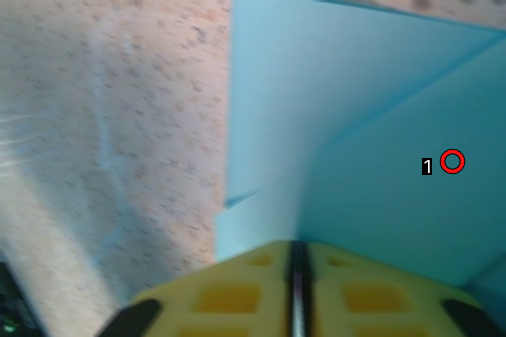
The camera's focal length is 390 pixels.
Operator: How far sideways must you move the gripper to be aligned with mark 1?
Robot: 2.6 centimetres right, approximately.
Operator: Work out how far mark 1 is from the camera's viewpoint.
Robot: Roughly 6.7 centimetres.
